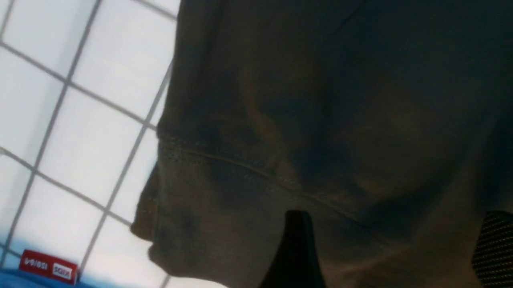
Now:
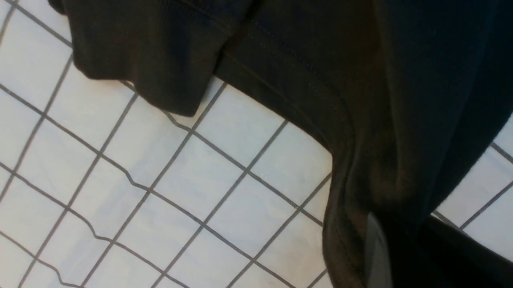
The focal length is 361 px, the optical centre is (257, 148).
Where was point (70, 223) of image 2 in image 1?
out of view
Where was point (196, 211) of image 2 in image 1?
out of view
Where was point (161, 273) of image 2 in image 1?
out of view
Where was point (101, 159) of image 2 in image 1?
out of view
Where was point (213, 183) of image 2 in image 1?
out of view
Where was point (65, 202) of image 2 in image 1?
out of view
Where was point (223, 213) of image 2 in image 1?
out of view
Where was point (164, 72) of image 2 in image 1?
out of view
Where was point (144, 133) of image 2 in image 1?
out of view
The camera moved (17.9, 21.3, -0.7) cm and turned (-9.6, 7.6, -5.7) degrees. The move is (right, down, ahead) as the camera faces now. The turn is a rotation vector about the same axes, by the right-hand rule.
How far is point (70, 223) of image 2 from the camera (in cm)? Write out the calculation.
Match in image 1: out of view, so can't triangulate
Depth by eye ≈ 23.6 cm
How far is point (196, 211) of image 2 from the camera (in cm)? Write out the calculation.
Match in image 1: out of view, so can't triangulate
Depth by eye ≈ 22.5 cm
